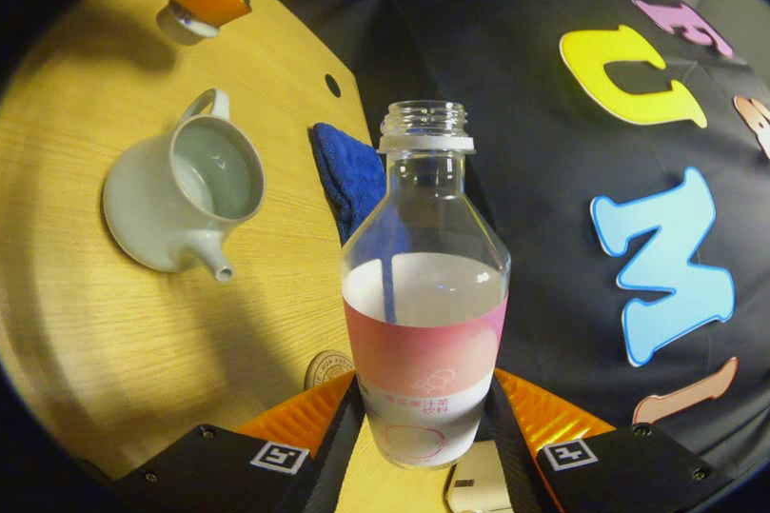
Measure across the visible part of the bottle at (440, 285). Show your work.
Actual size ≈ 5.4 cm
Opposite edges: (343, 285), (507, 285)
Apparent size = 507 - 343 = 164 px
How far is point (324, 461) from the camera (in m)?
0.066
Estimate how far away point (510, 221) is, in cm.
51.3
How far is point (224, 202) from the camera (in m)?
0.139
